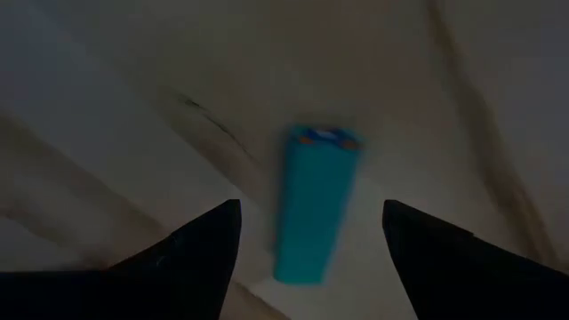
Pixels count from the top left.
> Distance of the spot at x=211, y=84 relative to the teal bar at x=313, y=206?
2.2 inches
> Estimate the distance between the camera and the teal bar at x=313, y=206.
4.3 inches
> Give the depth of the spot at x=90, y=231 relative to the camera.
5.3 inches
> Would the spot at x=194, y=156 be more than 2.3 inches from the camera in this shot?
Yes
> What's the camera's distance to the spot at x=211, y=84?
3.8 inches
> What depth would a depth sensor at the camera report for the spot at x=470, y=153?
4.5 inches
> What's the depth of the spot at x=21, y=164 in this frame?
4.4 inches
